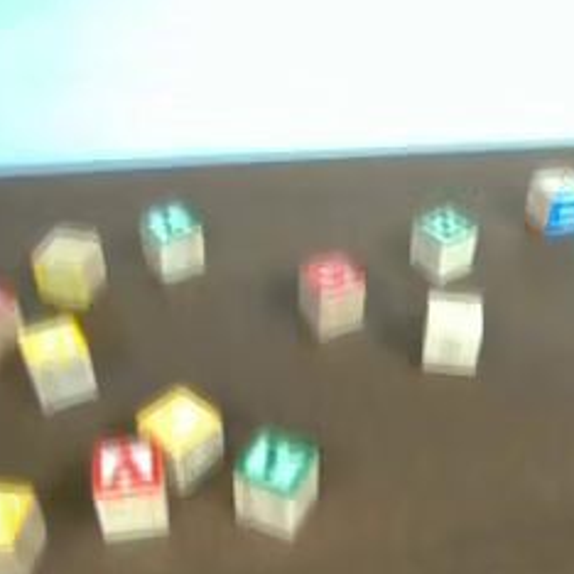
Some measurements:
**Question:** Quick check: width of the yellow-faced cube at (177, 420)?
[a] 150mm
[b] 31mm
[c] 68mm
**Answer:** [b]

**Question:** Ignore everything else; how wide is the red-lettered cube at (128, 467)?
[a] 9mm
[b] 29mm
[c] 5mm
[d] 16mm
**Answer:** [b]

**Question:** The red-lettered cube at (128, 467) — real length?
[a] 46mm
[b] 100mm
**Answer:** [a]

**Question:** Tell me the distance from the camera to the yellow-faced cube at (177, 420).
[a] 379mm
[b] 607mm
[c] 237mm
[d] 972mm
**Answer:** [a]

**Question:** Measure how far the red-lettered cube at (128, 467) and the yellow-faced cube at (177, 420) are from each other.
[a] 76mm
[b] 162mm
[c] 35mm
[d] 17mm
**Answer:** [c]

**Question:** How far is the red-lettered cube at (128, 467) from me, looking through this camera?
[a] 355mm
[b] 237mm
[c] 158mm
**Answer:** [a]

